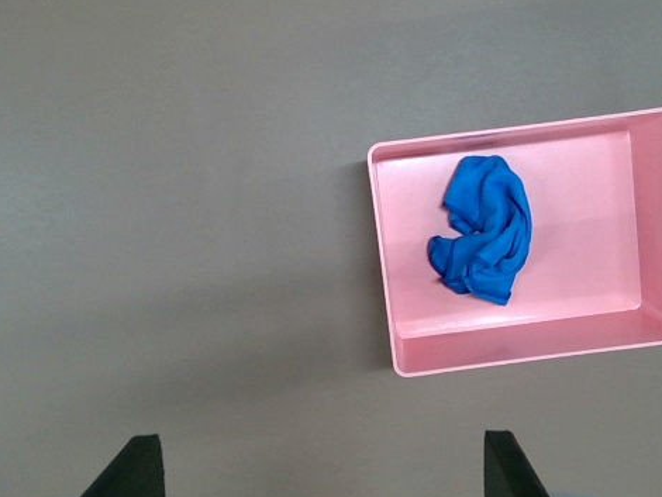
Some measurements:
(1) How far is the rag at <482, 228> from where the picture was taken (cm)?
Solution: approx. 60.6 centimetres
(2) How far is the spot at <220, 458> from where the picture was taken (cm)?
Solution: approx. 68.2 centimetres
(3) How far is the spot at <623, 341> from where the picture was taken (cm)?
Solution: approx. 56.2 centimetres
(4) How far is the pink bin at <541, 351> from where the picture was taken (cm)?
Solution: approx. 56.7 centimetres
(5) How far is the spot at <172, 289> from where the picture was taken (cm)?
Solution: approx. 65.7 centimetres
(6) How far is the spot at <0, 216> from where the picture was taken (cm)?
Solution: approx. 65.6 centimetres
